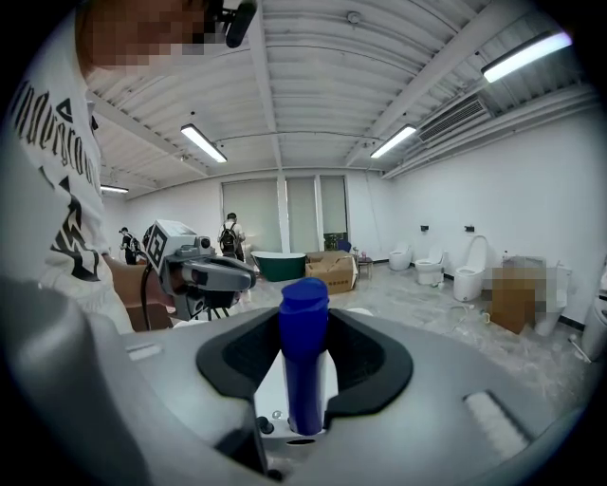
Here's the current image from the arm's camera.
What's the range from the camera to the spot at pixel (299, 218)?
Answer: Roughly 3.93 m.
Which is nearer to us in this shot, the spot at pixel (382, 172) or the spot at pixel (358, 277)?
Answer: The spot at pixel (358, 277) is closer to the camera.
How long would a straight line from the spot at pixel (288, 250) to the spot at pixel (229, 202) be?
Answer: roughly 2.16 m
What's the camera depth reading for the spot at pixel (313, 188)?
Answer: Depth: 3.88 m.
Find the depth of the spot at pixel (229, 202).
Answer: 3.70 m, roughly.
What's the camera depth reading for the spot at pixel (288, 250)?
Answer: 3.87 m from the camera.
